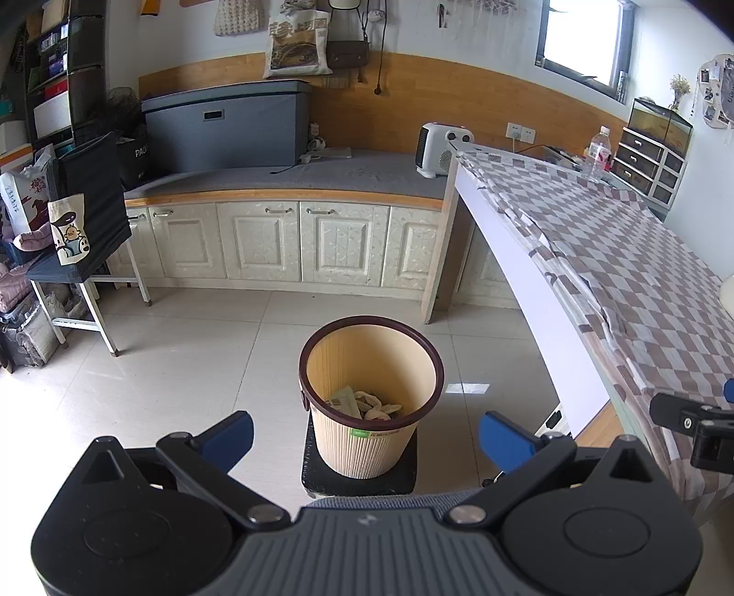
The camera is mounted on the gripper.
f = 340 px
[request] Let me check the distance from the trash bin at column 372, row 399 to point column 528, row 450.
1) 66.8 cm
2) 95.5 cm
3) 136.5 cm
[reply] 1) 66.8 cm
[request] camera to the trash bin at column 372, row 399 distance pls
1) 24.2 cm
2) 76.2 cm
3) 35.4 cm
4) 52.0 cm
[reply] 2) 76.2 cm
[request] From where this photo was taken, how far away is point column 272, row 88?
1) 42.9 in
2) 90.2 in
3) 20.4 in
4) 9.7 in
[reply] 1) 42.9 in
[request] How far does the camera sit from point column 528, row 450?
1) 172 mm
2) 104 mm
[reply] 2) 104 mm
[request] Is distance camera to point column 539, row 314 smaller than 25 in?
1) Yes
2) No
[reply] 1) Yes
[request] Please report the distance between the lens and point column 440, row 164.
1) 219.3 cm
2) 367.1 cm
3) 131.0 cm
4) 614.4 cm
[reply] 3) 131.0 cm
